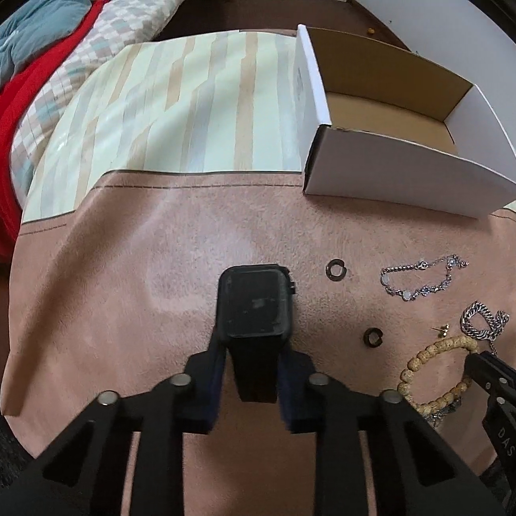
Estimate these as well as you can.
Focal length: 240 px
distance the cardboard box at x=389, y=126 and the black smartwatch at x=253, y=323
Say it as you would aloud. two hundred six millimetres
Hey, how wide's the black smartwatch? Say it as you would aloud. thirty-two millimetres
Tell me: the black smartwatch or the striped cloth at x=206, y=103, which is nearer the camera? the black smartwatch
